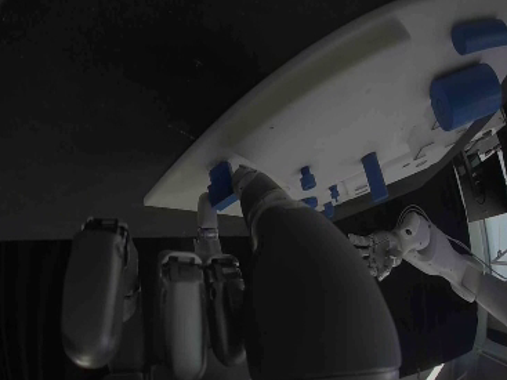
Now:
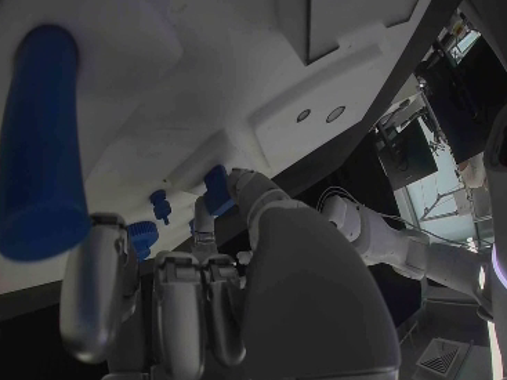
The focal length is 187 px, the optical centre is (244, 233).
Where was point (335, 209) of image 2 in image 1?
[410, 222]
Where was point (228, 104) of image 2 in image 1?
[381, 160]
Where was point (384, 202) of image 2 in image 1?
[457, 230]
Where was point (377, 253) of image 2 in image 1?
[438, 265]
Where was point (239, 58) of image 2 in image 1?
[392, 149]
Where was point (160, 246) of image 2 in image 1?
hidden
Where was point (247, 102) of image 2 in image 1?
[387, 160]
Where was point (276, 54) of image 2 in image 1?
[403, 147]
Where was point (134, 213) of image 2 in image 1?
[318, 192]
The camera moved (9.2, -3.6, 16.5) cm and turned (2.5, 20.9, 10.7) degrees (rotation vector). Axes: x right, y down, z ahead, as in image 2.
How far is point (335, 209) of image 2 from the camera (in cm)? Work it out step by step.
Match in image 1: (410, 222)
Lens distortion: too large to triangulate
Depth by eye ≈ 34.1 cm
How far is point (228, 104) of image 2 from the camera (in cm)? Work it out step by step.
Match in image 1: (381, 160)
Lens distortion: too large to triangulate
Depth by eye ≈ 9.5 cm
